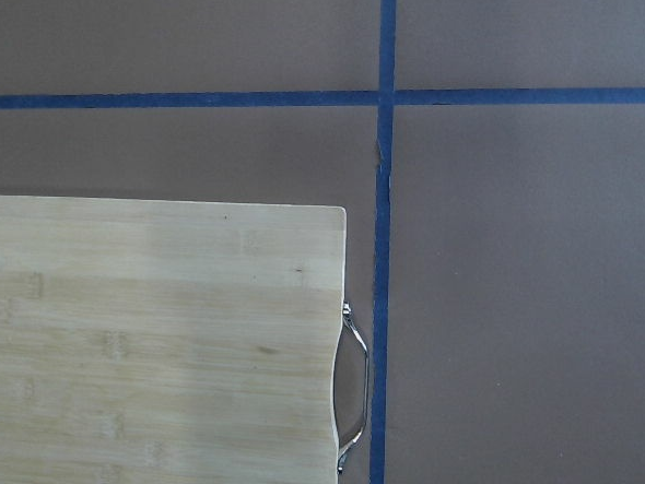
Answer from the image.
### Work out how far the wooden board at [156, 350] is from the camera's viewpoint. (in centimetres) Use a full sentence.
The wooden board at [156, 350] appears at a camera distance of 35.2 centimetres.

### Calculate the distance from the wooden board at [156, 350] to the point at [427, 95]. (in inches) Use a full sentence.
The distance from the wooden board at [156, 350] to the point at [427, 95] is 10.1 inches.

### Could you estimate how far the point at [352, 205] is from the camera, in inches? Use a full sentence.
Looking through the camera, the point at [352, 205] is about 13.7 inches away.

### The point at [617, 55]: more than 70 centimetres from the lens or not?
No

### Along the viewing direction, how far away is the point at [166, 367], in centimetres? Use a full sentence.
Along the camera's viewing axis, the point at [166, 367] is 35.2 centimetres out.

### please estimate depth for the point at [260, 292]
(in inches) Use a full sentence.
In camera coordinates, the point at [260, 292] has a depth of 13.6 inches.

